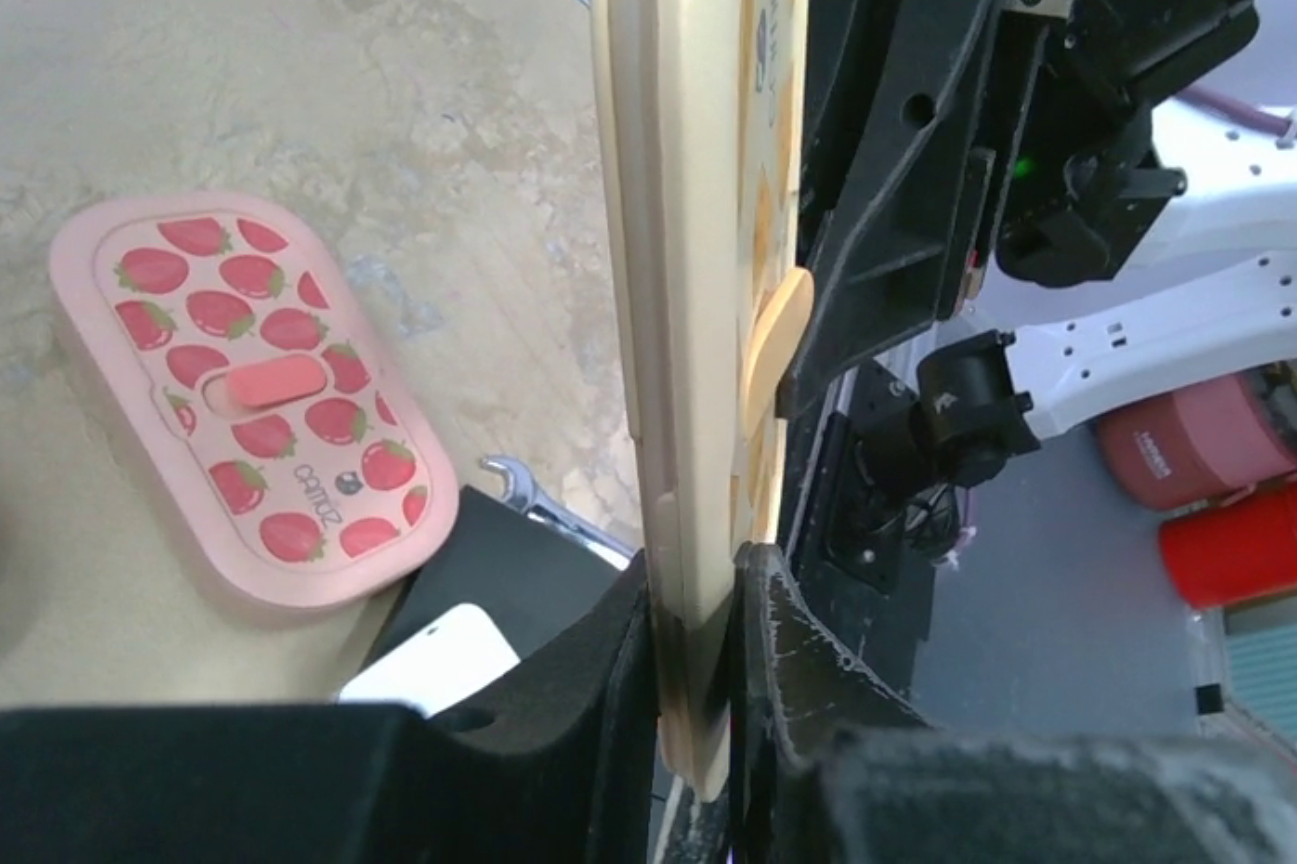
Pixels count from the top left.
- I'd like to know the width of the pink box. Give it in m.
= 0.103
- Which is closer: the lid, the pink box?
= lid
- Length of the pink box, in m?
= 0.187
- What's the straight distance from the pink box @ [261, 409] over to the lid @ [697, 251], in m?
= 0.309
